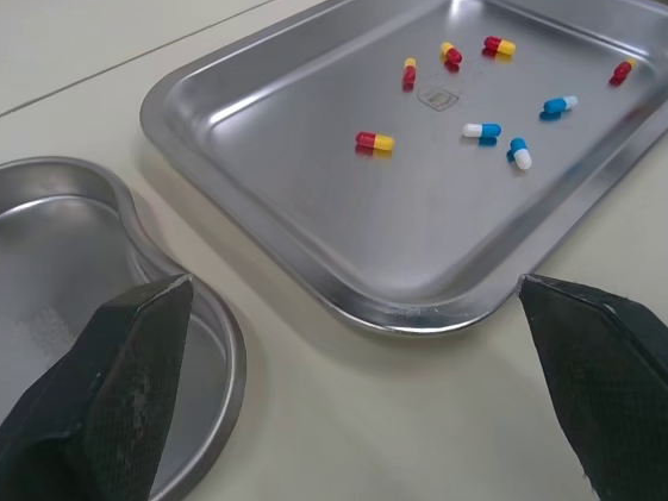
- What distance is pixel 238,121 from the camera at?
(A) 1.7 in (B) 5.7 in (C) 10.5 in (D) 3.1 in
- (C)
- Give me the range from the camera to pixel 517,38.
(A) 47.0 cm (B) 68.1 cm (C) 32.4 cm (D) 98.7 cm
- (C)
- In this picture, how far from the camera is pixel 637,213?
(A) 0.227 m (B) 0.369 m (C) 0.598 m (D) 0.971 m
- (A)
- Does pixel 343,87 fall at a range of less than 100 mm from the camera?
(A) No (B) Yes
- (A)
